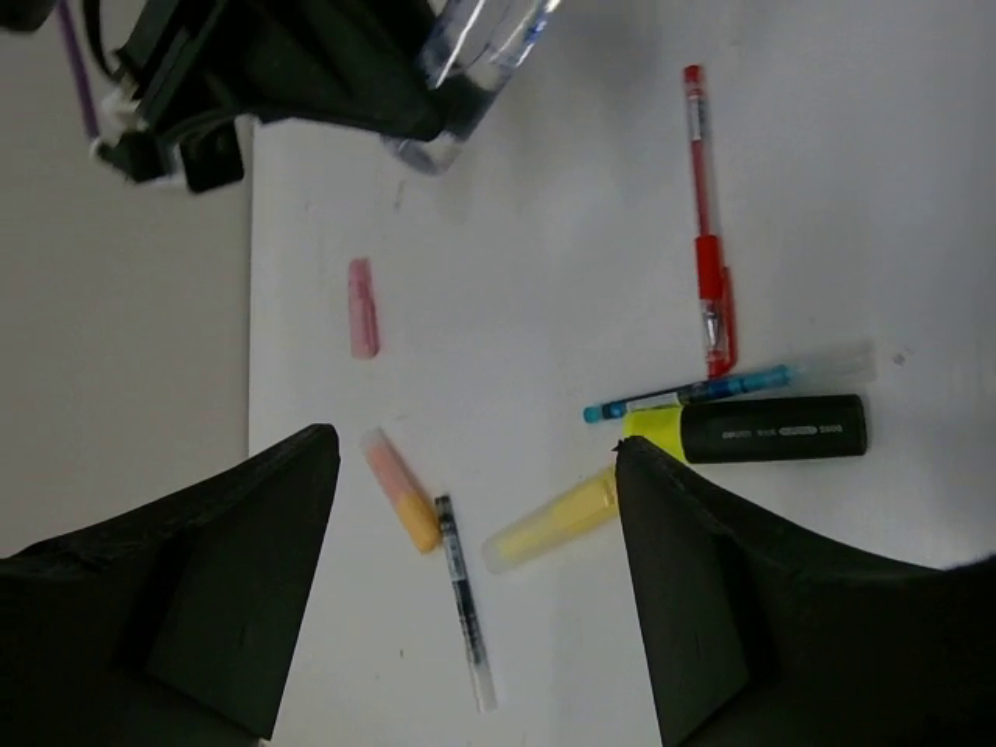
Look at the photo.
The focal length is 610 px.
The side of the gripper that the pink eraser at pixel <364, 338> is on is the left.
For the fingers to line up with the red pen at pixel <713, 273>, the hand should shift 10.4 cm right.
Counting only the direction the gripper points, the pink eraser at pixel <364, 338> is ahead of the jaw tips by 26.2 cm.
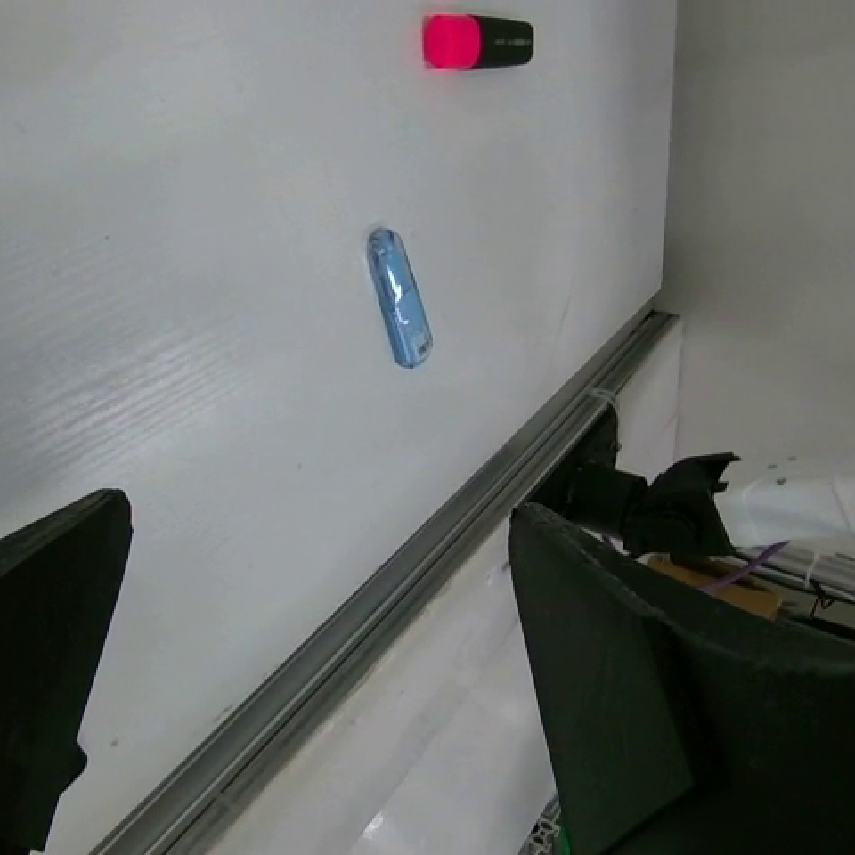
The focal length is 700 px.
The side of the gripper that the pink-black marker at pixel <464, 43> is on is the right.
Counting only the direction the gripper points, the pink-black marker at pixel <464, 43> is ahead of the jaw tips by 32.2 cm.
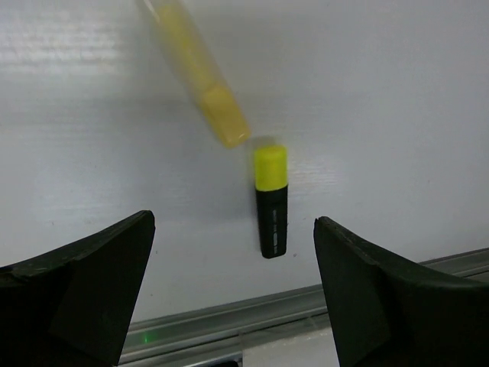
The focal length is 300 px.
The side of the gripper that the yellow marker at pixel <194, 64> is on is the left.
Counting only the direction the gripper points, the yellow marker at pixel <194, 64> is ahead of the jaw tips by 10.1 cm.
